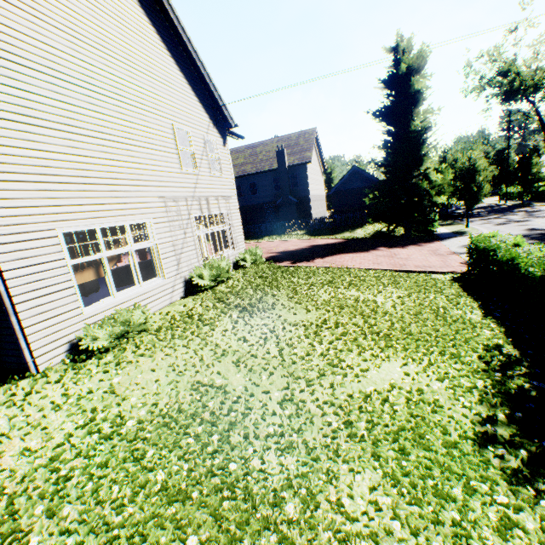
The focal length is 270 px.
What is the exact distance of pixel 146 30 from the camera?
888 centimetres

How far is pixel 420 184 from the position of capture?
19.6m

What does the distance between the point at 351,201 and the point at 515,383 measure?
85.3 feet

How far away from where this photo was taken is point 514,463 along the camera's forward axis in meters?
3.62

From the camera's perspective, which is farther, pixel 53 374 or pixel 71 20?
pixel 71 20

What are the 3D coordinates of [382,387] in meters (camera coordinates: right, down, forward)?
(2.05, 2.14, 5.05)

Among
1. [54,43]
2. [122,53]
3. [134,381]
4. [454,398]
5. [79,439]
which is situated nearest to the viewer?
[79,439]

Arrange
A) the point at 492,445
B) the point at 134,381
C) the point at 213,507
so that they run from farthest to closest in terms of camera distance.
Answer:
the point at 134,381 → the point at 492,445 → the point at 213,507

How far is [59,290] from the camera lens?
19.8 feet

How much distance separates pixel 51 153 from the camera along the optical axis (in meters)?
6.05

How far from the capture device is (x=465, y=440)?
3930 millimetres

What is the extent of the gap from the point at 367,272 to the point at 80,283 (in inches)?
431

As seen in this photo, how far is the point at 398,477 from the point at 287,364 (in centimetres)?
287

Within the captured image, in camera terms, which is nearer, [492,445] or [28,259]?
[492,445]

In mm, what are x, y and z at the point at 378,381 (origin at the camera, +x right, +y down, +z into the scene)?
(2055, 2104, 5281)

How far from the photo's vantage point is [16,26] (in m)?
5.57

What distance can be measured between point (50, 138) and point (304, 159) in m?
26.6

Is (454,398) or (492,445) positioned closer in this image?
(492,445)

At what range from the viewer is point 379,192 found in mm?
21312

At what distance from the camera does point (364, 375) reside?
5402 millimetres

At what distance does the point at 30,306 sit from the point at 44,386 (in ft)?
5.62

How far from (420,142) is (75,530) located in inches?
939

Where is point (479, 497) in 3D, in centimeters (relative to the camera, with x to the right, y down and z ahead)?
(242, 263, 319)
